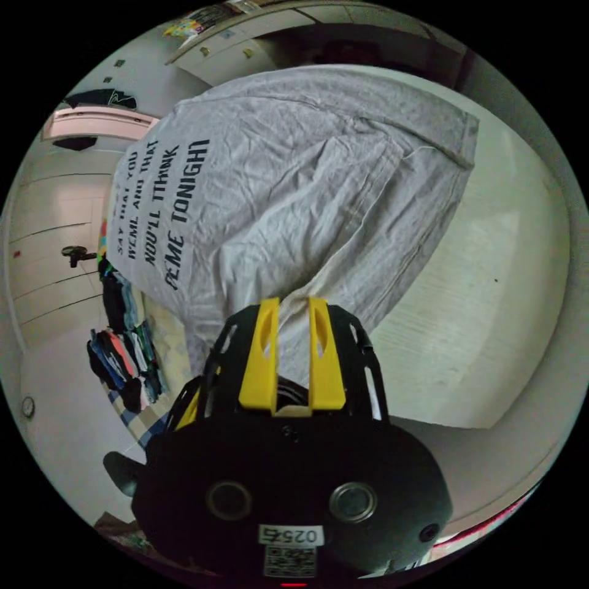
Tell me the distance between the camera and point 163,321. Answer: 69.5 cm
Tell me how far into the scene point 239,214 sits, measured from the camera. Answer: 16.4 cm
depth of point 388,177 Answer: 11.0 cm
